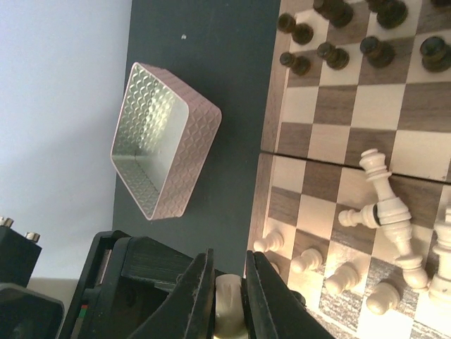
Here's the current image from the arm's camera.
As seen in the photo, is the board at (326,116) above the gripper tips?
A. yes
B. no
A. yes
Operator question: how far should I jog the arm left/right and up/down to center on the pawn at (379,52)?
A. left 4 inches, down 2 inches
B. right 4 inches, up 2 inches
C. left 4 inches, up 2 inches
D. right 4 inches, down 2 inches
B. right 4 inches, up 2 inches
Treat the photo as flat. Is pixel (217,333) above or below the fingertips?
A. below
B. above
A. below
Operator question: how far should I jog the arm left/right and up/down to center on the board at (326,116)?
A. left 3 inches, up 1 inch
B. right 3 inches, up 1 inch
B. right 3 inches, up 1 inch
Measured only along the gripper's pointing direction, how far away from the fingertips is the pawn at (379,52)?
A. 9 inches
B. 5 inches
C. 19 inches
B. 5 inches
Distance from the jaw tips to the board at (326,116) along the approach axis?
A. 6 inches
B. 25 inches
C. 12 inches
A. 6 inches
